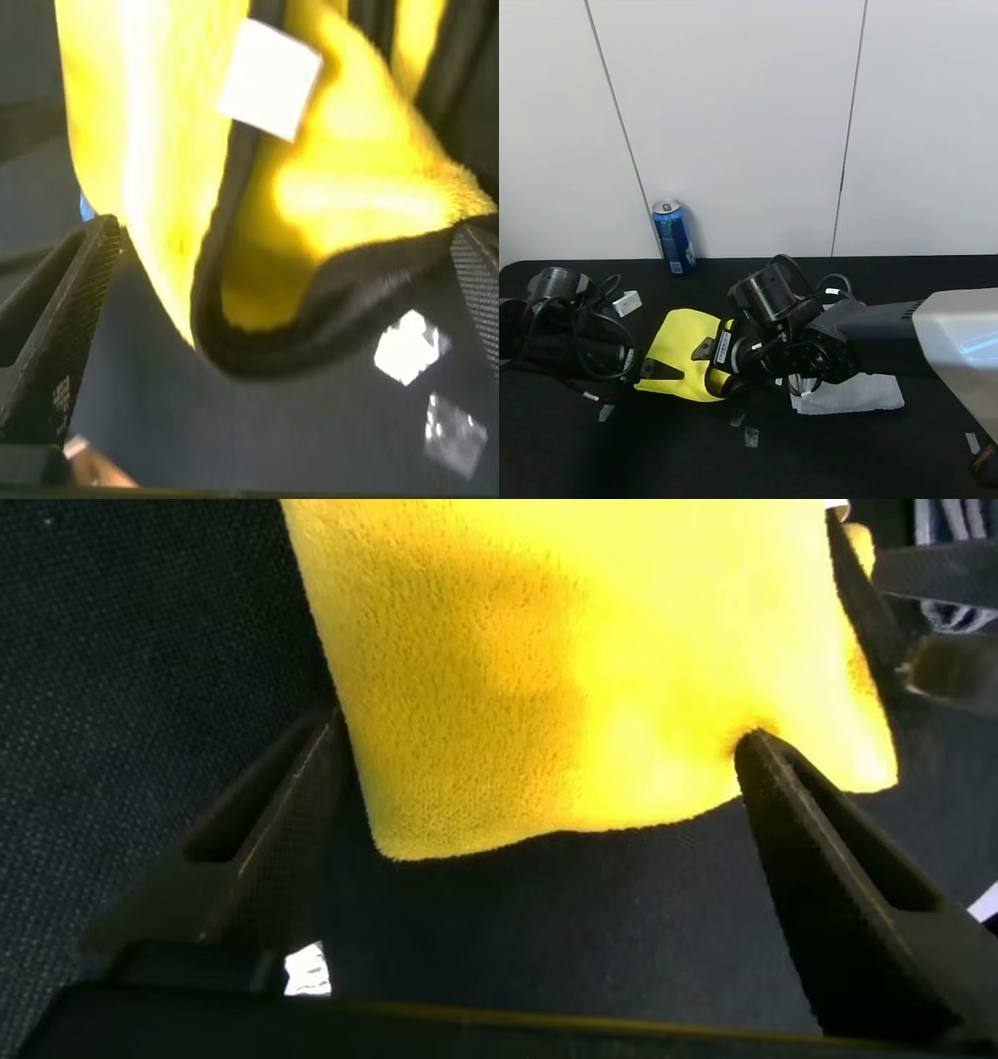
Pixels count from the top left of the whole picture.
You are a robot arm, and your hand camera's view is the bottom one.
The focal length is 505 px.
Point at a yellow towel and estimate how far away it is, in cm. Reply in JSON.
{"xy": [593, 656], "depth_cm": 10.6}
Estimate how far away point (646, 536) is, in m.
0.103
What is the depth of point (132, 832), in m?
0.115
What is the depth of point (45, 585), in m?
0.100
